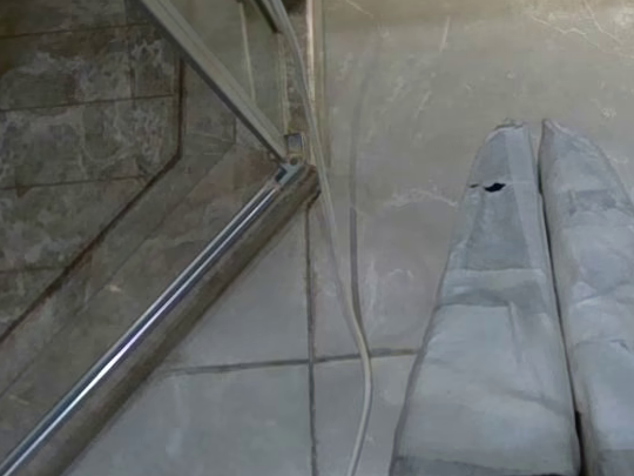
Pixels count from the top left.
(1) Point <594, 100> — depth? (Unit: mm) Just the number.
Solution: 687
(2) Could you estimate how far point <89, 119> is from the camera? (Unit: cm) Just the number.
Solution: 75.5
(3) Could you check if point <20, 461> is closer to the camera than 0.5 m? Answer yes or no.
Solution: No
